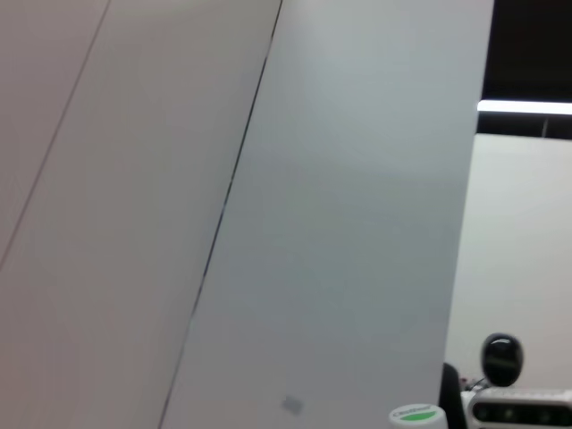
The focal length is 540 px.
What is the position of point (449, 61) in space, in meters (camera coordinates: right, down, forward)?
(0.297, -0.274, 0.964)

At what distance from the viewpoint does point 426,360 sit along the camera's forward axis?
79.2 centimetres

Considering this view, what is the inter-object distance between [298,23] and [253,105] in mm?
194

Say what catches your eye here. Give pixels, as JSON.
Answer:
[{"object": "bottle cap", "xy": [415, 415]}]

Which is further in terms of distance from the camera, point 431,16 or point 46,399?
point 431,16

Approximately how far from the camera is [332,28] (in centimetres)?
104.6

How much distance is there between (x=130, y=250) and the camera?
2.375 ft

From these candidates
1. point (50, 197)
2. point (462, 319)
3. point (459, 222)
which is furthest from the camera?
point (462, 319)

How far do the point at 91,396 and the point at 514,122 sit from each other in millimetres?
4399

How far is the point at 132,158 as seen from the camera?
0.71 metres

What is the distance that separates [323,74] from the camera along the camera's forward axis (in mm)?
1013

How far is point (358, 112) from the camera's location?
96.7cm

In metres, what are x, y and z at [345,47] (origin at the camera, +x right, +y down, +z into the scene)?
(0.122, -0.317, 1.022)

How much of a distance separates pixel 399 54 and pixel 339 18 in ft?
0.48

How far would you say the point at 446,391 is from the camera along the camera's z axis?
1.50 m

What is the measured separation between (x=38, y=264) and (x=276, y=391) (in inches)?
15.99

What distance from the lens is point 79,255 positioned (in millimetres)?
639

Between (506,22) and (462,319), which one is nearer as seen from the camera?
(462,319)
